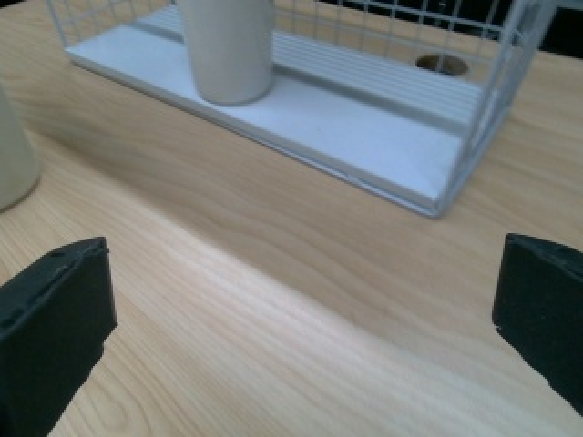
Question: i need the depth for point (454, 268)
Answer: Approx. 22.7 centimetres.

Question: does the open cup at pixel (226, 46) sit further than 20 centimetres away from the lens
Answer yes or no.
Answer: Yes.

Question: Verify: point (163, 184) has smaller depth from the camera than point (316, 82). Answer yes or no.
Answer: Yes.

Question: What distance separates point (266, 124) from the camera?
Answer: Approx. 29.3 centimetres.

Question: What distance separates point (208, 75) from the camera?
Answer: Approx. 29.3 centimetres.

